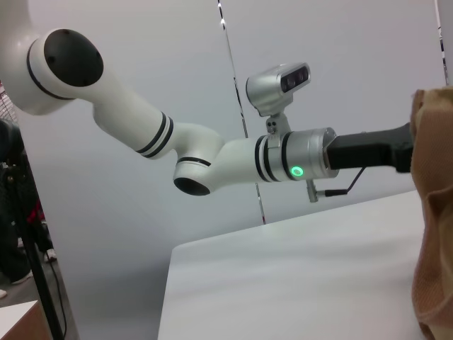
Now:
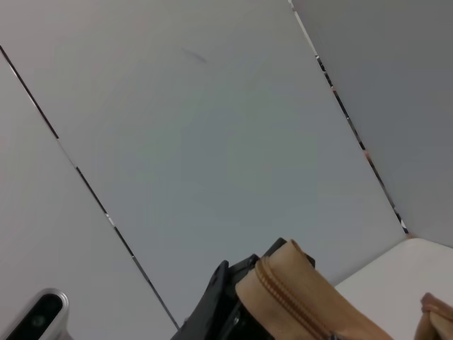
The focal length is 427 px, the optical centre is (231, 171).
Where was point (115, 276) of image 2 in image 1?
[227, 131]
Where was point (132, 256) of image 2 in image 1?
[244, 121]
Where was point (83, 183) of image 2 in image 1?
[229, 52]
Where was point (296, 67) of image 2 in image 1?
[418, 14]
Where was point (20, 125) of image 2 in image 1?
out of view
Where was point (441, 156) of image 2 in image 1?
out of view
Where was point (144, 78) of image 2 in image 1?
out of view
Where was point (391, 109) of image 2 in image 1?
out of view
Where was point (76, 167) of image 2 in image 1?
[227, 37]
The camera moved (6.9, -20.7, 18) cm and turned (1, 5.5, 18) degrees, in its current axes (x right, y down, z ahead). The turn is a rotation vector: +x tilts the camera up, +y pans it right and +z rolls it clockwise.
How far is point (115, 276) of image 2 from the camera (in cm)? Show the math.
Match in image 1: (227, 131)
Lens distortion: small
Without the rotation = (227, 131) rotated by (-1, -5.5, -18) degrees = (175, 148)
Parallax in y = 148 - 276 = -128 px
Pixels from centre = 148 - 171 = -23 px
Depth = (focal length · move down - pixels from centre · move ahead) / parallax = (427 · (-20.7) - (-23) · 18) / (-128) = (-8838.9 - (-414)) / (-128) = -8424.9 / (-128) = 65.8 cm
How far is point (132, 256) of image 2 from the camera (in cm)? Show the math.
Match in image 1: (244, 121)
Lens distortion: small
Without the rotation = (244, 121) rotated by (-1, -5.5, -18) degrees = (189, 133)
Parallax in y = 133 - 256 = -123 px
Pixels from centre = 133 - 171 = -38 px
Depth = (focal length · move down - pixels from centre · move ahead) / parallax = (427 · (-20.7) - (-38) · 18) / (-123) = (-8838.9 - (-684)) / (-123) = -8154.9 / (-123) = 66.3 cm
